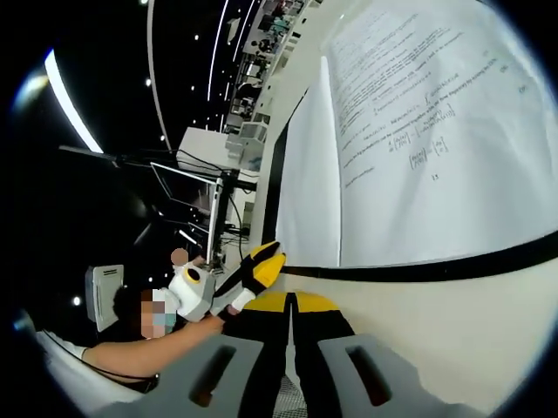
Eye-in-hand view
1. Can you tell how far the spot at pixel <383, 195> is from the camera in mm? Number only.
92
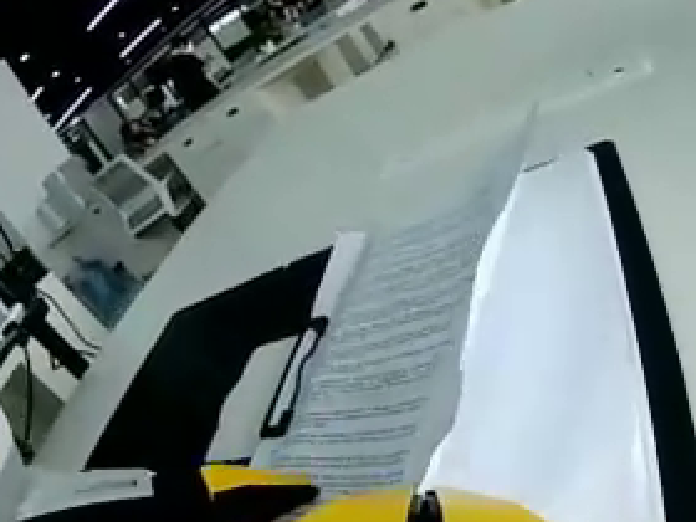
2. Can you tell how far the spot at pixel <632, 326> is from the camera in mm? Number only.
201
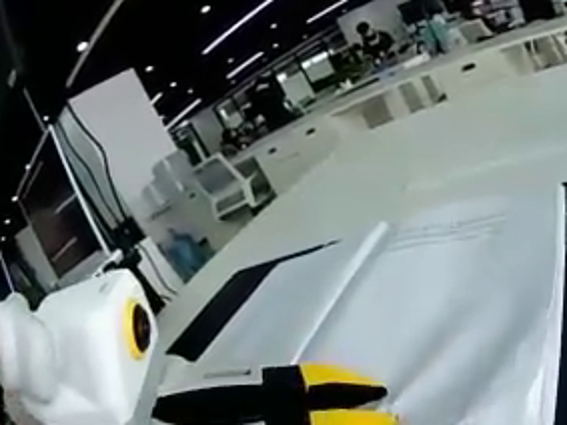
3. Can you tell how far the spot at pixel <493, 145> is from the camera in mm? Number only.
524
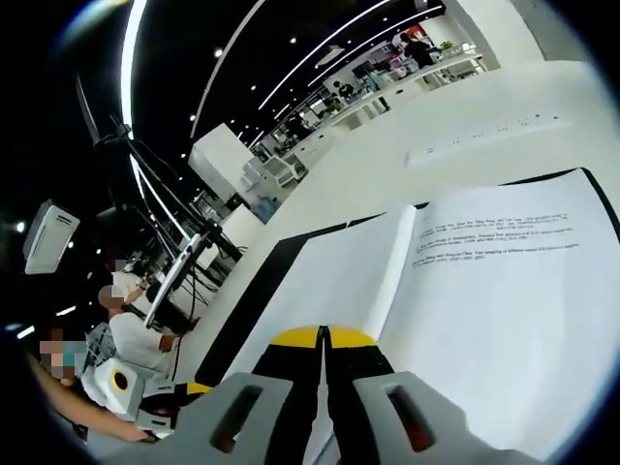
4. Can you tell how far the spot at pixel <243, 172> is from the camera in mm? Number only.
4079
